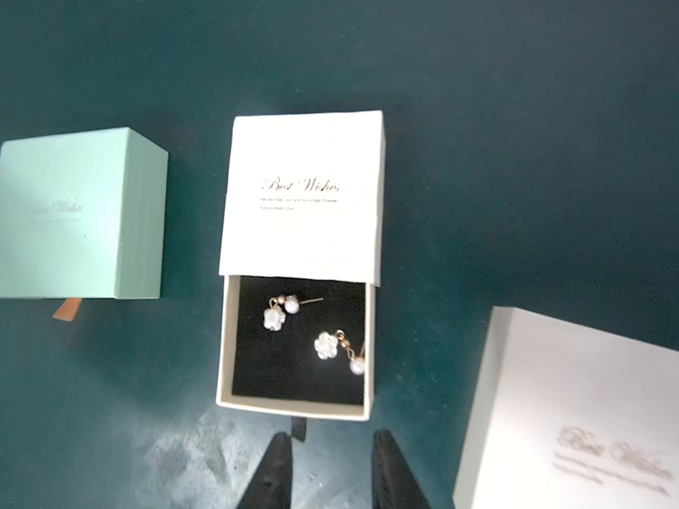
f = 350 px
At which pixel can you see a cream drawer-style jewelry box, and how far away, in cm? 303,194, 17.9cm
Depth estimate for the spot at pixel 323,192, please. In this image, the depth of the spot at pixel 323,192 is roughly 17.8cm.
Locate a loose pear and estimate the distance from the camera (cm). I'd need a view that shows the loose pear, and this one doesn't.
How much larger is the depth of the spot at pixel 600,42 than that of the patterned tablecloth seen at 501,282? I can't see the patterned tablecloth here.
